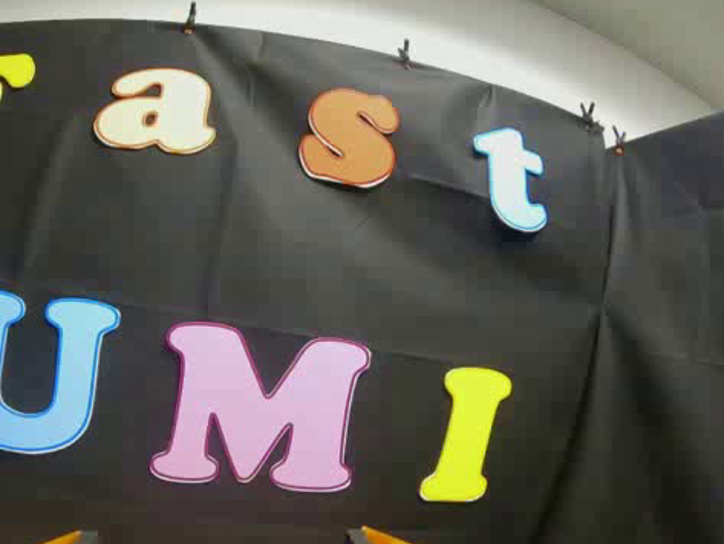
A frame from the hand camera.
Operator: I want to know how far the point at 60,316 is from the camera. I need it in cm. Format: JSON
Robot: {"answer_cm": 73.6}
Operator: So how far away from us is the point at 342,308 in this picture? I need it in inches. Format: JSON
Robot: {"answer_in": 35.2}
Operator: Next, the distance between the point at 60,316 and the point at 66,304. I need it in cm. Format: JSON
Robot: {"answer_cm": 2.7}
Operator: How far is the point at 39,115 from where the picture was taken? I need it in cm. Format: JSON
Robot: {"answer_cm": 82.0}
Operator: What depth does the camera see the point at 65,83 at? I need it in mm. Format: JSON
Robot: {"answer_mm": 854}
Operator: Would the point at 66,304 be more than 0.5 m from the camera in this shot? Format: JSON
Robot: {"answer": true}
